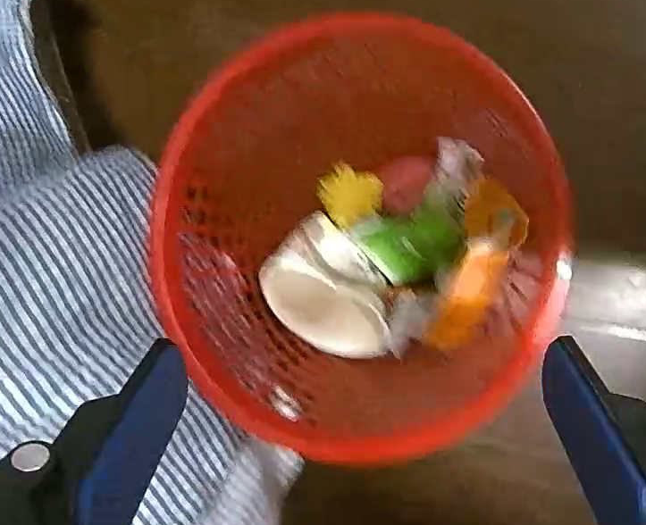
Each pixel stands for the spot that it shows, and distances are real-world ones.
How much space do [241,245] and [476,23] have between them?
251mm

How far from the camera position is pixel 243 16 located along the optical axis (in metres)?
0.470

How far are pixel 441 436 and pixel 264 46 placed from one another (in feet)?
0.652

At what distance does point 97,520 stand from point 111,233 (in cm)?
21.1

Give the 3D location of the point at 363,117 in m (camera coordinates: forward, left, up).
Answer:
(0.339, -0.025, 0.091)

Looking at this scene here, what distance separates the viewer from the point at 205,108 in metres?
0.270

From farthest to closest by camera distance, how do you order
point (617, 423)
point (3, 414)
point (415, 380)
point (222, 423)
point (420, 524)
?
point (420, 524), point (415, 380), point (222, 423), point (3, 414), point (617, 423)

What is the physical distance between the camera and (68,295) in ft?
0.759

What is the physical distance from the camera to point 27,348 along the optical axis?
0.664ft

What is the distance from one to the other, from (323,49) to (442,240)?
14.9 cm

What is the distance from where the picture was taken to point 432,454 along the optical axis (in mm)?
406

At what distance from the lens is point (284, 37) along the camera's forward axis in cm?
25.1

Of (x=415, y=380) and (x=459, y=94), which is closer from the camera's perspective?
(x=459, y=94)

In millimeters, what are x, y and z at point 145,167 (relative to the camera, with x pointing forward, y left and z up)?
(306, 104, 53)

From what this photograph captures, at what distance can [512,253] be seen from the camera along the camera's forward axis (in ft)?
0.849

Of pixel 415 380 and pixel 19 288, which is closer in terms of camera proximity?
pixel 19 288

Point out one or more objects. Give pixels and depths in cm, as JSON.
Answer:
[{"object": "red basket", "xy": [365, 95], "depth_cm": 30.7}, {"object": "floor", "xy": [633, 291], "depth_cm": 35.4}]

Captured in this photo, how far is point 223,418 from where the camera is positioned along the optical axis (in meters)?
0.279
